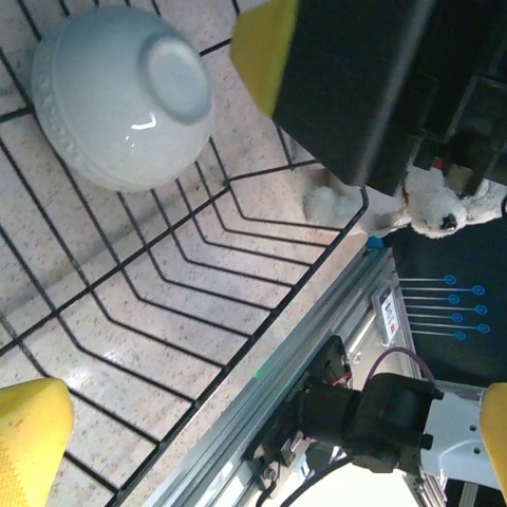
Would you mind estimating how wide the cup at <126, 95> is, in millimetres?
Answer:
About 97 millimetres.
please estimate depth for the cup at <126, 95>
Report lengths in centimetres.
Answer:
About 21.6 centimetres.
